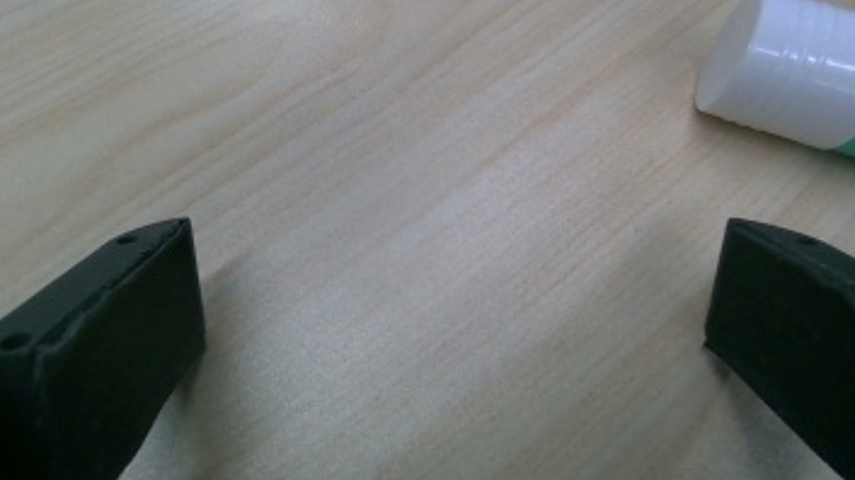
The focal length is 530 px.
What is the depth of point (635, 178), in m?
0.114
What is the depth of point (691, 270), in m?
0.104
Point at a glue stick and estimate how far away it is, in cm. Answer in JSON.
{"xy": [807, 71], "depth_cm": 9.8}
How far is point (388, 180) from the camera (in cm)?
11.4
